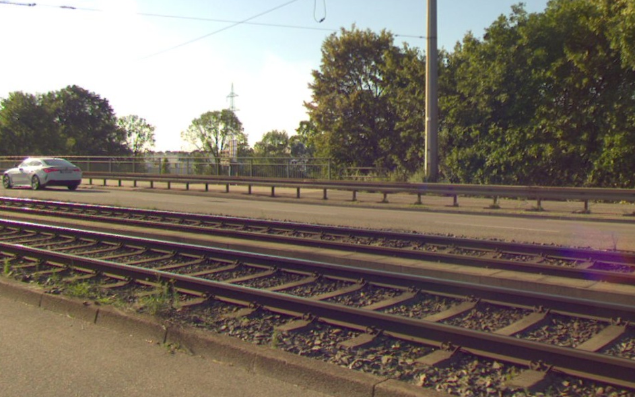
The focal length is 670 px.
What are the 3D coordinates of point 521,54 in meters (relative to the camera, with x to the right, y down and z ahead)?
(7.27, -4.95, 23.22)

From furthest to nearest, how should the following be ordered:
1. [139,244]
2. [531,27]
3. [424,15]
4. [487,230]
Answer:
[424,15] → [531,27] → [487,230] → [139,244]

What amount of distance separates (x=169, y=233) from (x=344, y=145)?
63.8 ft

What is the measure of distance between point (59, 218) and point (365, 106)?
17333 millimetres

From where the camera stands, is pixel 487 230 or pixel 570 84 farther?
pixel 570 84

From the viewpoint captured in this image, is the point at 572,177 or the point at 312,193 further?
the point at 312,193

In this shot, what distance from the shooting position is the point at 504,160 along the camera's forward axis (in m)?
23.3

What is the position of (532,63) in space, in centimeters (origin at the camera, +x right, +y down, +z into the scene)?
(744, -453, 2249)

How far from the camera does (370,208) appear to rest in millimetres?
21617

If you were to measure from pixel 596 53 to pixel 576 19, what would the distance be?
5.80 feet

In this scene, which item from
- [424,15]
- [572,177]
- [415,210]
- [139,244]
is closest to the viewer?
[139,244]

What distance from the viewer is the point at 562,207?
2053cm

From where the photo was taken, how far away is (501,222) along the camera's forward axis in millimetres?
17463

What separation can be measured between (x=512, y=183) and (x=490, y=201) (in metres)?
0.96

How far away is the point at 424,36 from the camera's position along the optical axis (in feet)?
83.2

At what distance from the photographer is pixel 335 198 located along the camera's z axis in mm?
25560

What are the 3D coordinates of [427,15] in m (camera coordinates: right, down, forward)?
(4.31, -6.87, 25.39)

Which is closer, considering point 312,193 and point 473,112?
point 473,112

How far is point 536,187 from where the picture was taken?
73.3ft

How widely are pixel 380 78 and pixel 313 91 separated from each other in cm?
346

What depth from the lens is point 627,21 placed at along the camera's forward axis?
19691 mm

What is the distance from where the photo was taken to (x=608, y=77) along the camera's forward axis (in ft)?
69.7

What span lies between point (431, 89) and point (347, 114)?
5723 millimetres
